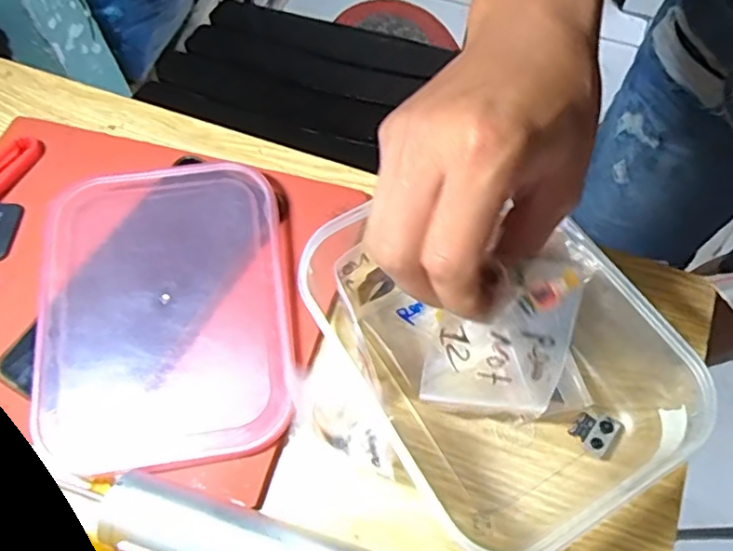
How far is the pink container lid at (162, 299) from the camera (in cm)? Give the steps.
Edges: (158, 169), (158, 470)
Physical size: about 16.3 cm
Apparent size = 470 - 169 = 301 px
Focal length: about 610 px
Depth = focal length * physical size / apparent size = 610 * 16.3 / 301 = 33.0 cm
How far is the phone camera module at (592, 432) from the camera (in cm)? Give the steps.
Edges: (576, 419), (614, 446)
Physical size: about 2.4 cm
Apparent size = sqrt((614 - 576)^2 + (446 - 419)^2) = 47 px
Depth = focal length * physical size / apparent size = 610 * 2.4 / 47 = 31.1 cm
